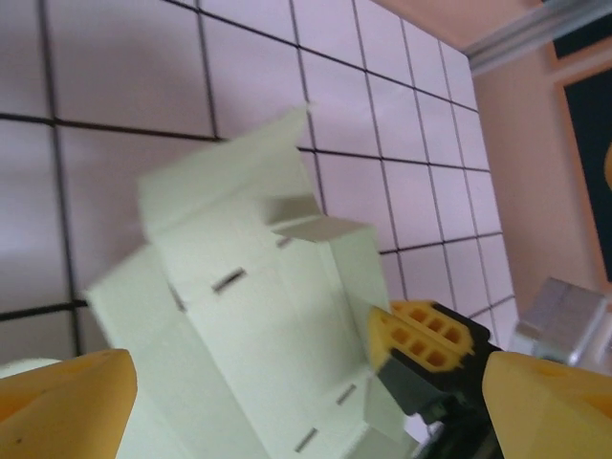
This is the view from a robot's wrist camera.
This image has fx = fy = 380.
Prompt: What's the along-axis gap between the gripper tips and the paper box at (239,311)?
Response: Approximately 10.4 centimeters.

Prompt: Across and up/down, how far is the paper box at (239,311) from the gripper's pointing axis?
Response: Go 3.9 centimeters to the left and 6.4 centimeters down.

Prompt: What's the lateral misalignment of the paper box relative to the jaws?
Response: From here, 3.9 centimeters to the left.

